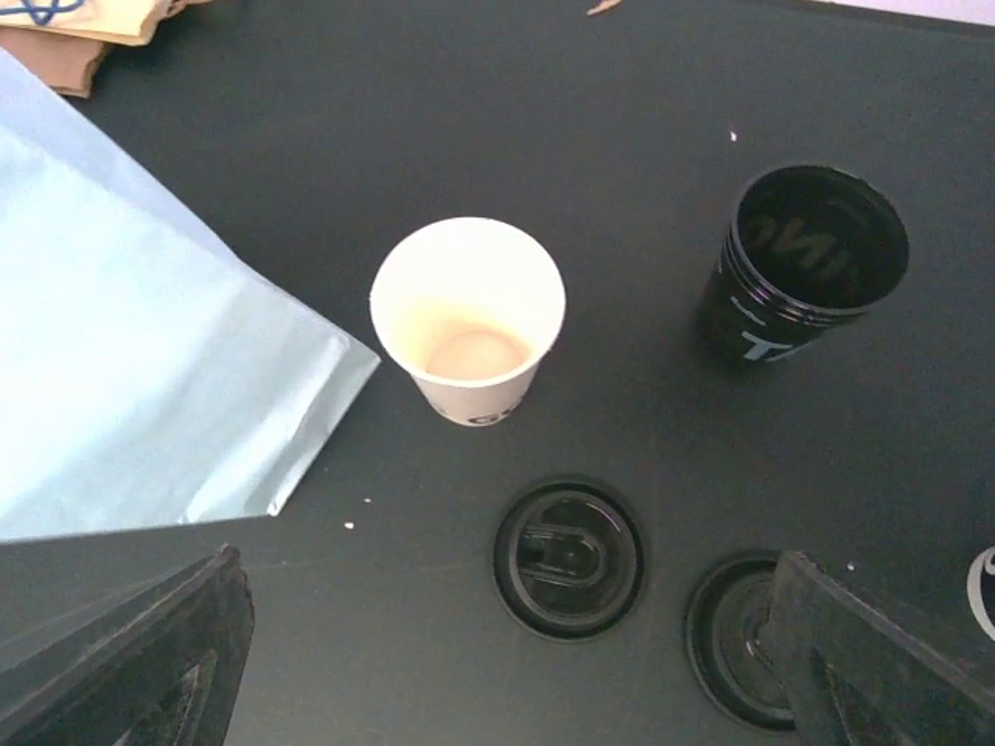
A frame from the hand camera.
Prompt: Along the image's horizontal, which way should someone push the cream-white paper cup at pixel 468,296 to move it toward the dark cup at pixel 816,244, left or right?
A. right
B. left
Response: A

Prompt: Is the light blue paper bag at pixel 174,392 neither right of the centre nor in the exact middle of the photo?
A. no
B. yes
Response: B

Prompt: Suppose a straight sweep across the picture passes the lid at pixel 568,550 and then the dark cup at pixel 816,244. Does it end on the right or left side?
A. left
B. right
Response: B

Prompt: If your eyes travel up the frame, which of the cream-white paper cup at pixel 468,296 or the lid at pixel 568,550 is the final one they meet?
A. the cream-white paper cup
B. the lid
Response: A

